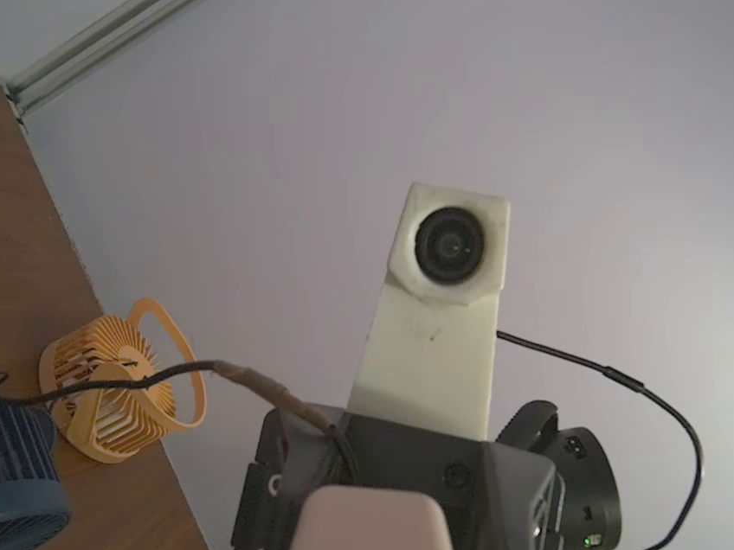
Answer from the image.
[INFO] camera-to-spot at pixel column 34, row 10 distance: 699 mm
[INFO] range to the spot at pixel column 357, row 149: 714 mm
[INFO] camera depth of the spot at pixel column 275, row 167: 727 mm
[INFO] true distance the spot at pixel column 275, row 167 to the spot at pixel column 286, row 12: 167 mm
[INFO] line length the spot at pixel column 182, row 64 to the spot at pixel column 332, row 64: 188 mm
